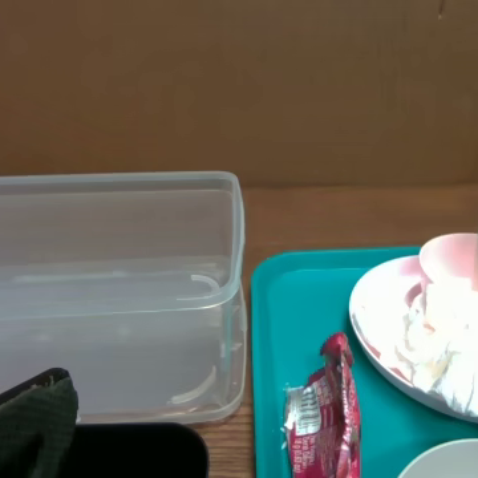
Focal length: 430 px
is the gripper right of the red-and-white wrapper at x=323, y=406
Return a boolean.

False

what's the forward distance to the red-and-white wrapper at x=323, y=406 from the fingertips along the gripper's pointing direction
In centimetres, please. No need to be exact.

Approximately 13 cm.

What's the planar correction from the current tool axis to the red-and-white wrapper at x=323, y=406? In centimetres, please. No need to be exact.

Right 2 cm, down 14 cm.

